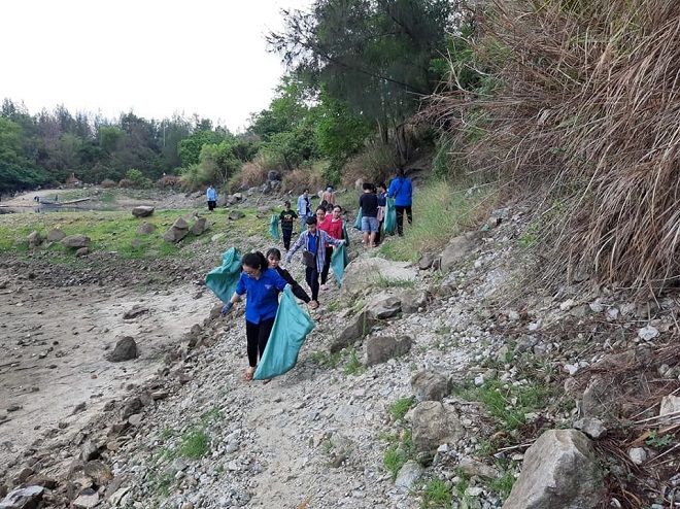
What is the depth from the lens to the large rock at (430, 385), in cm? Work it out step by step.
Opposite edges: (410, 384), (451, 384)
Actual size across the line of sight ≈ 30.9 cm
Size in pixels = 451 − 410 = 41 px
Focal length ≈ 460 px
Depth = focal length × actual size / size in pixels = 460 × 30.9 / 41 = 346.7 cm
